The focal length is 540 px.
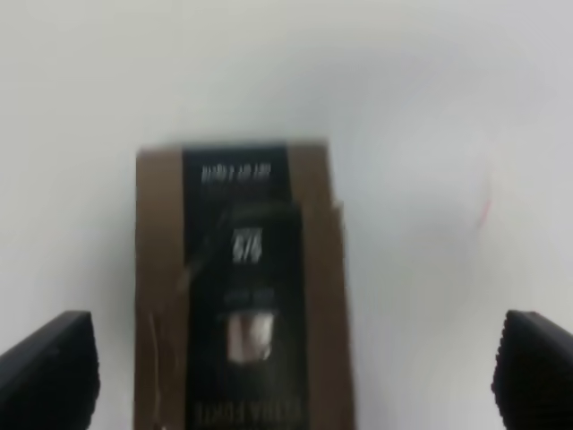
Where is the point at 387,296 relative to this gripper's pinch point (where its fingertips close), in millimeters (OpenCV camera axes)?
(37, 2, 98)

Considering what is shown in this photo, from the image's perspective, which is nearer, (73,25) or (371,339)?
(371,339)

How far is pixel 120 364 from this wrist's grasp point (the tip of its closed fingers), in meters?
0.104

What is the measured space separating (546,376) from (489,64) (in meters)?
0.206

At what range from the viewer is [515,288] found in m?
0.225

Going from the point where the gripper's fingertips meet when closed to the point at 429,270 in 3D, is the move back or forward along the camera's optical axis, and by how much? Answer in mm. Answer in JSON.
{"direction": "forward", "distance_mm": 104}

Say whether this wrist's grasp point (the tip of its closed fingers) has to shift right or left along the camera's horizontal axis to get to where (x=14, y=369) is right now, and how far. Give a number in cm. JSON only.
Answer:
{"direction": "left", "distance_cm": 4.8}

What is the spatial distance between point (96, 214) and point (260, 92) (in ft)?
0.297

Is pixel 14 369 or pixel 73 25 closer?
pixel 14 369

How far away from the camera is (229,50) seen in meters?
0.258

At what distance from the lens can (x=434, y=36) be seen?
27.5 cm

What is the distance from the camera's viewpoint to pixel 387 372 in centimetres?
20.7

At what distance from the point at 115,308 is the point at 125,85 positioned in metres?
0.101

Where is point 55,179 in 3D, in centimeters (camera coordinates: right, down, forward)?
(-9.5, -1.4, 22.4)

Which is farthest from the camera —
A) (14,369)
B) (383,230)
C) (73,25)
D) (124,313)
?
(73,25)

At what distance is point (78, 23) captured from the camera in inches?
10.04

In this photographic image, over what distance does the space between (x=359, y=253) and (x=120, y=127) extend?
115mm

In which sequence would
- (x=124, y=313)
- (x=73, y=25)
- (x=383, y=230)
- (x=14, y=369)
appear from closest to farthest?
1. (x=14, y=369)
2. (x=124, y=313)
3. (x=383, y=230)
4. (x=73, y=25)

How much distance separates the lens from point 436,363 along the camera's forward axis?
210 mm

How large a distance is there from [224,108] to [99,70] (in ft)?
0.191

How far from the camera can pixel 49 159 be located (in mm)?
227

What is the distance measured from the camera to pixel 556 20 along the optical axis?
28.7 cm

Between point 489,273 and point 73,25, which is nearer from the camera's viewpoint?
point 489,273

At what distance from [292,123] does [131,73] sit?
7.6 cm

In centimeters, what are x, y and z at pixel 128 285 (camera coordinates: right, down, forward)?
(-6.1, 2.7, 21.0)

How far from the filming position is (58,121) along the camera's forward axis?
234mm

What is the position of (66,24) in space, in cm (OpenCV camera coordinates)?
(-10.2, -8.8, 25.4)
